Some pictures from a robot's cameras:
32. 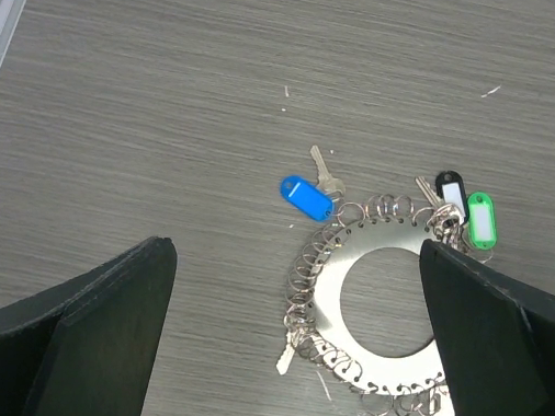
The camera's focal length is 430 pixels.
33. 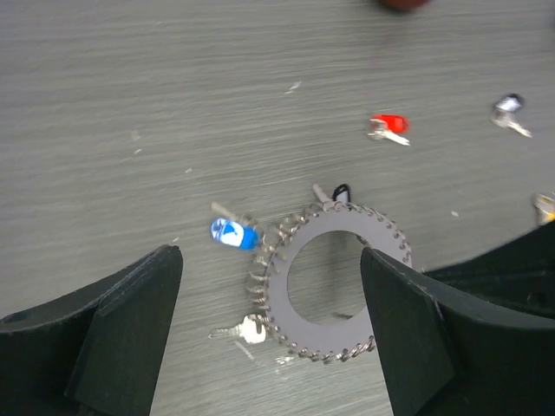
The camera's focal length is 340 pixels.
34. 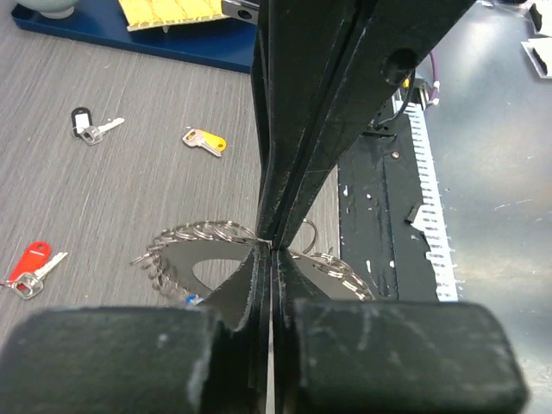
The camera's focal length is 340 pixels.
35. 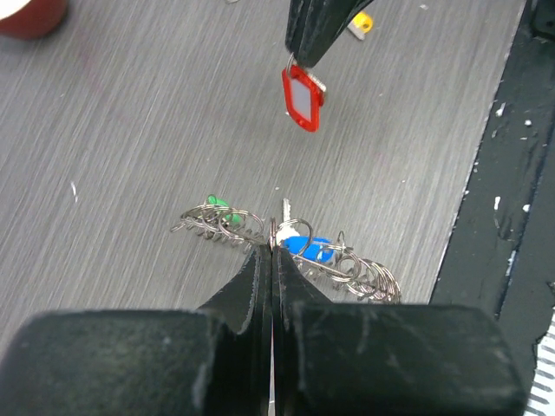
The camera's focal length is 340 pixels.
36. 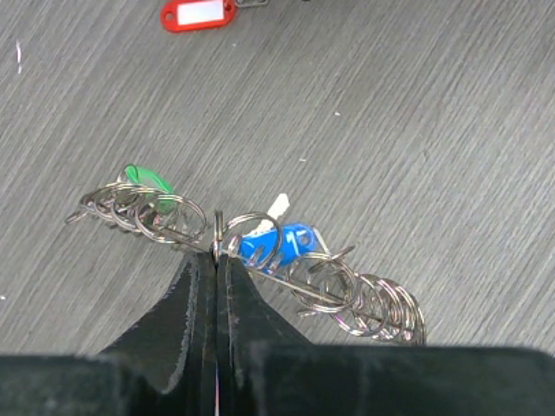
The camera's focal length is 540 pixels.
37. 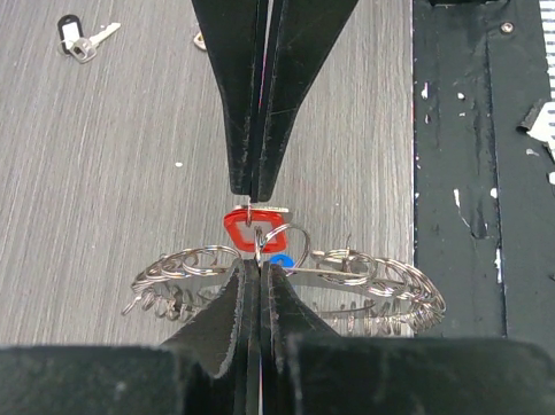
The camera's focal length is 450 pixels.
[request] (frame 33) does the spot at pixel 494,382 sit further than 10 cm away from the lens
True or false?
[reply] false
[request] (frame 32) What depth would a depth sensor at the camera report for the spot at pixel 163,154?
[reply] 36.1 cm
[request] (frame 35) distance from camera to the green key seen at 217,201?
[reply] 34.1 cm
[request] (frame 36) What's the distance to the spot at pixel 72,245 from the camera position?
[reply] 32.8 cm
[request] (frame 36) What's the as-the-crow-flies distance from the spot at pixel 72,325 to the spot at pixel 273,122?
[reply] 17.7 cm
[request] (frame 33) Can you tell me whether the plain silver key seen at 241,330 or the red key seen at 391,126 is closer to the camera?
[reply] the plain silver key
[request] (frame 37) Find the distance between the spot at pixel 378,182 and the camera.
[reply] 35.3 cm
